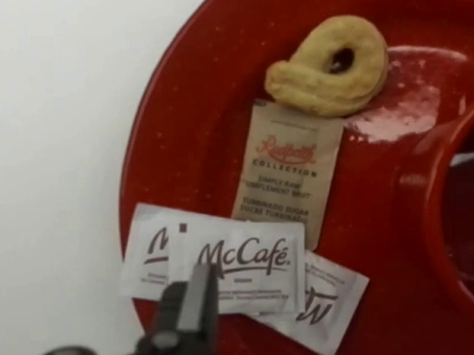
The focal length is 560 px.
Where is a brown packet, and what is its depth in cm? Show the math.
Position in the image: (291, 171)
Edges: (275, 221), (299, 112)
Span in the image = √((299 - 275)² + (221 - 112)²) = 112 px
Real span ≈ 5.2 cm
Depth = focal length × real span / span in the image = 560 × 5.2 / 112 = 26.0 cm
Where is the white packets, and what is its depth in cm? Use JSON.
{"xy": [250, 267], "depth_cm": 25.7}
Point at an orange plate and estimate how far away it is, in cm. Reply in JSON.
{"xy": [185, 126], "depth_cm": 25.1}
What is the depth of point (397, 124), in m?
0.260
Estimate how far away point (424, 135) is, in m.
0.257
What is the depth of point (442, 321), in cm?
26.7
